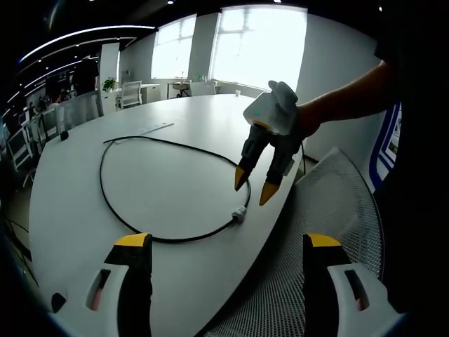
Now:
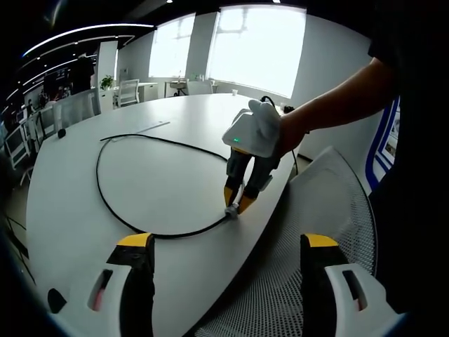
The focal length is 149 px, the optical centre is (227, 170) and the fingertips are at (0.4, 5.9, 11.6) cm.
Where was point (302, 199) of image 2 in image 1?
[308, 200]
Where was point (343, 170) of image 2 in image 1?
[348, 171]
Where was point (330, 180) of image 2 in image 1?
[336, 181]
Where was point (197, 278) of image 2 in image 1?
[202, 282]
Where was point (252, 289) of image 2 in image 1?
[260, 292]
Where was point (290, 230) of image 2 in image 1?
[297, 234]
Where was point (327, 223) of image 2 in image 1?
[333, 226]
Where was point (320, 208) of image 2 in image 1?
[327, 211]
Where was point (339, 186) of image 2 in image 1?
[345, 187]
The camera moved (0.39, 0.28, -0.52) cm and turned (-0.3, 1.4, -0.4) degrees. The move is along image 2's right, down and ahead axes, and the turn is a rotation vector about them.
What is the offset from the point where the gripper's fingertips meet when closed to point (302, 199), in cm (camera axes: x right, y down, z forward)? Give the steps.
Match in image 1: (308, 200)
Lens distortion: too large to triangulate
Depth ≈ 30.2 cm
Right of the camera ≈ 17.0 cm
Down from the camera ≈ 6.6 cm
From the fingertips = (right, down, depth) − fingertips = (17.0, 6.6, 30.2) − (0.4, 5.9, 11.6) = (16.6, 0.7, 18.6) cm
Is that point where the fingertips would close? no
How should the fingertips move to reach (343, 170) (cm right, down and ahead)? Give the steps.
Match in image 1: (348, 171)
Lens distortion: too large to triangulate
Depth ≈ 22.9 cm
Right of the camera ≈ 23.2 cm
Down from the camera ≈ 0.2 cm
From the fingertips = (right, down, depth) − fingertips = (23.2, 0.2, 22.9) − (0.4, 5.9, 11.6) = (22.8, -5.7, 11.3) cm
Is that point where the fingertips would close? no
